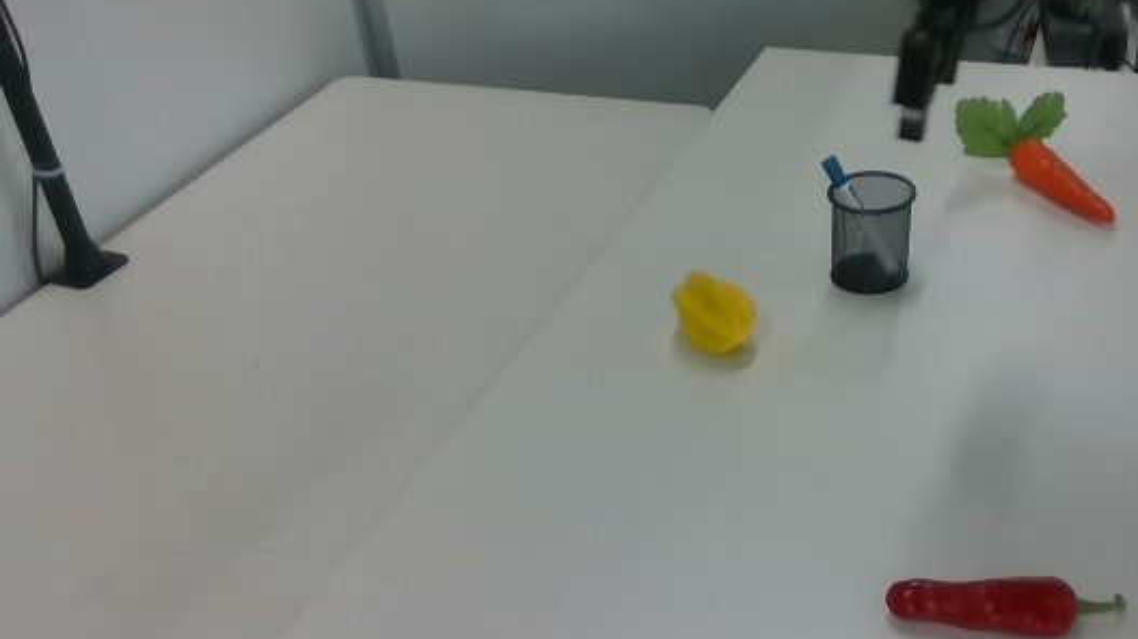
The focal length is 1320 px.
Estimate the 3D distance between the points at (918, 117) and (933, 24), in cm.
7.4
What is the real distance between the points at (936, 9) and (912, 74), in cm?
5.1
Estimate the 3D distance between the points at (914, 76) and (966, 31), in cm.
10.1
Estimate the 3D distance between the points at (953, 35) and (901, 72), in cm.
5.5
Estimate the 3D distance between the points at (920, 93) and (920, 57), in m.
0.03
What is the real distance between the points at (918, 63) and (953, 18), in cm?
5.3
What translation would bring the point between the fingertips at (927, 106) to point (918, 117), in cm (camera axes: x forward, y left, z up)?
-5.7, 1.7, -2.1
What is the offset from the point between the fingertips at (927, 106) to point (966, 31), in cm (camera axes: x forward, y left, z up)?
-3.1, -2.6, 5.5
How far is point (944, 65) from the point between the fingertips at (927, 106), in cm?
7.8
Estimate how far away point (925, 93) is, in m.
1.01
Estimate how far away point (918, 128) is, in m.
1.06
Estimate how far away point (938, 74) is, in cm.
102.7
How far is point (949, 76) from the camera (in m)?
1.12
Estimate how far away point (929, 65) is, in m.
0.99
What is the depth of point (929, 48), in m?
0.99
